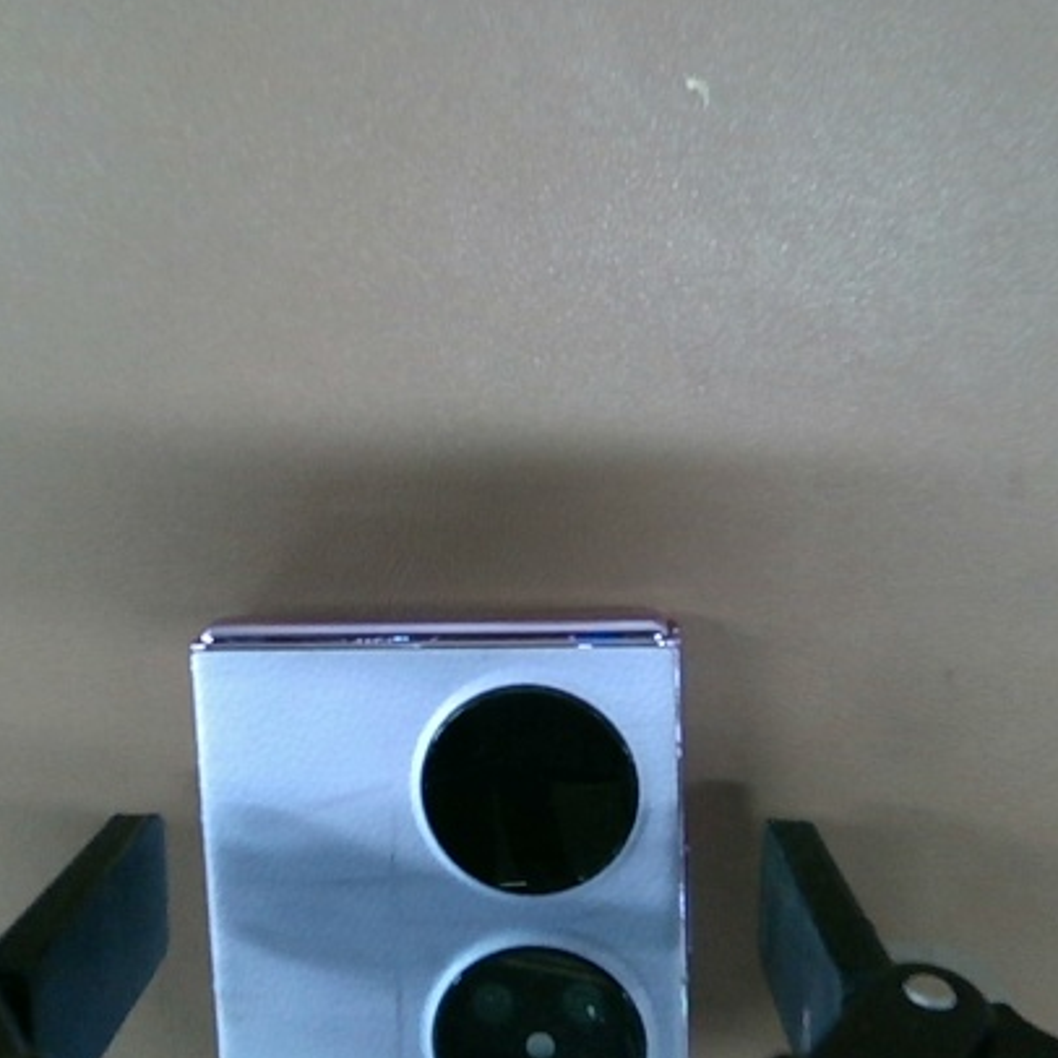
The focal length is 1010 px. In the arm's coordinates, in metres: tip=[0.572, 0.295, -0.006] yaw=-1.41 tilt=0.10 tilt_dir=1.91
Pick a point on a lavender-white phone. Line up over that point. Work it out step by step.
Lavender-white phone: at (327, 853)
Spot straight below the gripper: (466, 841)
Offset right in the image ≈ -0.018 m
Offset up in the image ≈ 0.006 m
Image right, in the arm's axes = (cos(yaw), sin(yaw)) = (cos(-1.41), sin(-1.41)) = (0.160, -0.987)
Image up, in the arm's axes = (-sin(yaw), cos(yaw)) = (0.987, 0.160)
Move = offset right · image right + offset up · image up = -0.018 · (0.160, -0.987) + 0.006 · (0.987, 0.160) = (0.003, 0.019) m
Target = tip + move = (0.572, 0.295) + (0.003, 0.019) = (0.575, 0.314) m
Distance to move = √(0.003² + 0.019²) = 0.019 m
Lined up before the move (within 0.02 m)? 0.019 < 0.02, so yes
